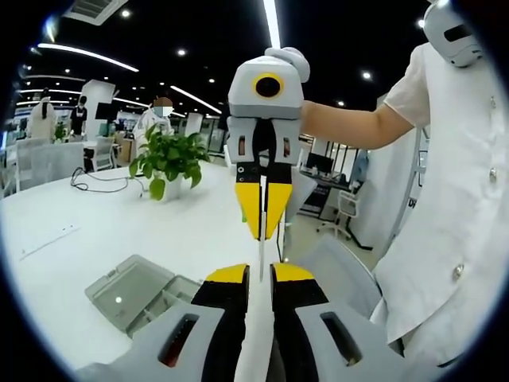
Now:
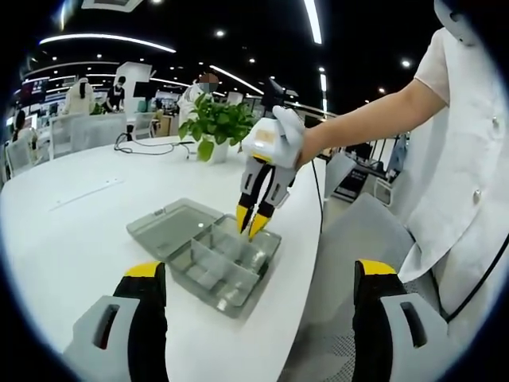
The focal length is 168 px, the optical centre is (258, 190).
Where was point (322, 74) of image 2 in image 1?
hidden
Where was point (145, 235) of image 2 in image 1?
[102, 299]
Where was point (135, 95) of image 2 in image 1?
[97, 116]
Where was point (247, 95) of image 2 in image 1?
[207, 115]
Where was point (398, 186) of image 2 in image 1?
[362, 197]
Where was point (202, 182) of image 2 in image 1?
[154, 227]
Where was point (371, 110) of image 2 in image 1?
moved
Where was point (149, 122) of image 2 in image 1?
[110, 147]
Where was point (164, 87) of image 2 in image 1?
[126, 107]
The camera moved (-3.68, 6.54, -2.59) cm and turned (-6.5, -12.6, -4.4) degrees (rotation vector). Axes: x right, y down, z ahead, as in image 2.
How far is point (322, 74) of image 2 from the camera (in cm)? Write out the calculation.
Match in image 1: hidden, so can't triangulate
Depth: about 344.0 cm
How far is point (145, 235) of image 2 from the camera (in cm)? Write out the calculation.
Match in image 1: (102, 299)
Lens distortion: too large to triangulate
Depth: about 22.6 cm
